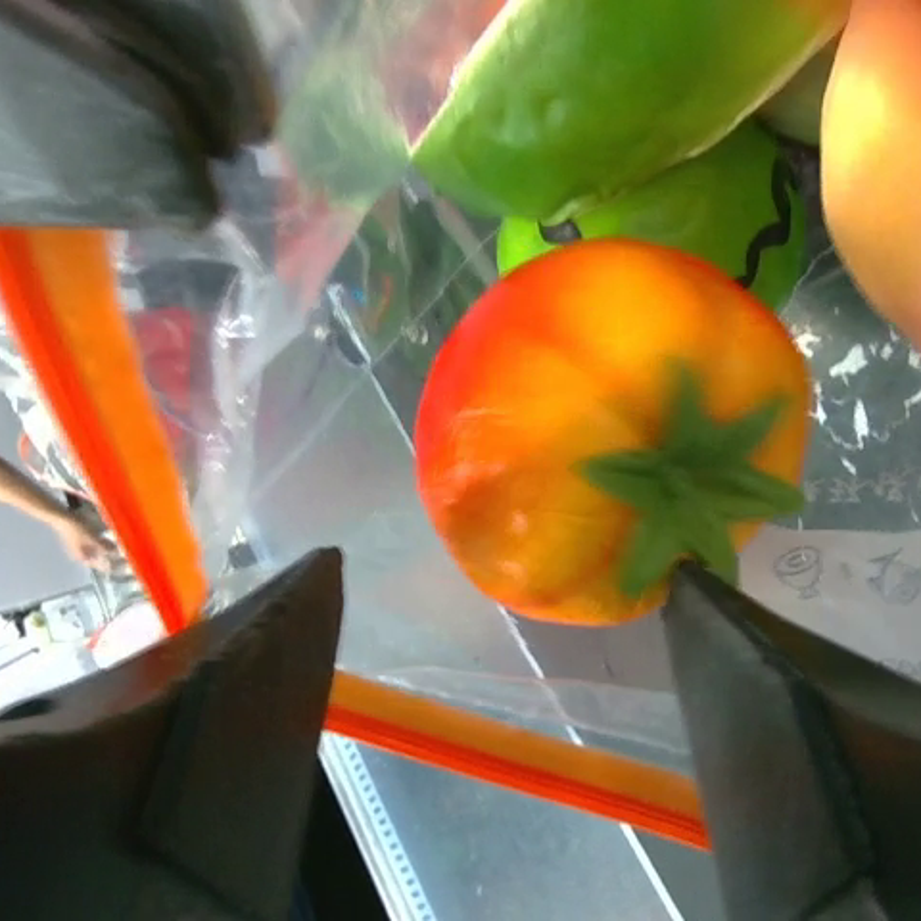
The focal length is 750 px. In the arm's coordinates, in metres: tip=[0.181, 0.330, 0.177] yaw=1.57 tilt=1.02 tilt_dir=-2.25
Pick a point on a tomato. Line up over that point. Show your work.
Tomato: at (614, 417)
Where the gripper would land: (889, 430)
Error right in the image ≈ 0.021 m (as if seen from straight overhead; perspective puts the point's pixel left of the landing spot)
Error up in the image ≈ 0.032 m
Image right, in the arm's axes = (cos(yaw), sin(yaw)) = (cos(1.57), sin(1.57)) = (0.001, 1.000)
Image up, in the arm's axes = (-sin(yaw), cos(yaw)) = (-1.000, 0.001)
Move = error right * image right + error up * image up = 0.021 * (0.001, 1.000) + 0.032 * (-1.000, 0.001) = (-0.032, 0.021) m
Target = tip + move = (0.181, 0.330) + (-0.032, 0.021) = (0.149, 0.351) m
Distance to move = sqrt((-0.032)^2 + 0.021^2) = 0.038 m
Lined up before the move (within 0.02 m)? 0.038 >= 0.02, so no
